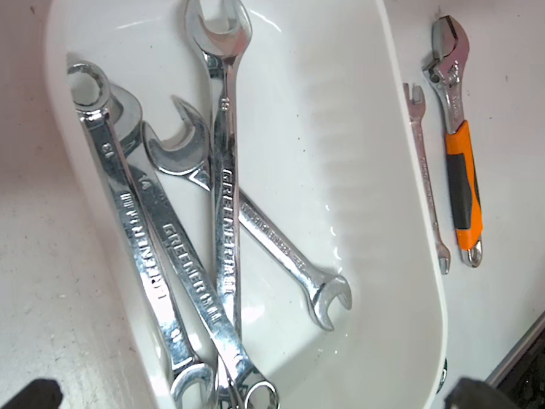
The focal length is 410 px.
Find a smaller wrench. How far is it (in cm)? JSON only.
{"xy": [190, 370], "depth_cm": 21.1}
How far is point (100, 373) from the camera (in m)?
0.19
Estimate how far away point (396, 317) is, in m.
0.25
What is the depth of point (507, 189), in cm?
41.7
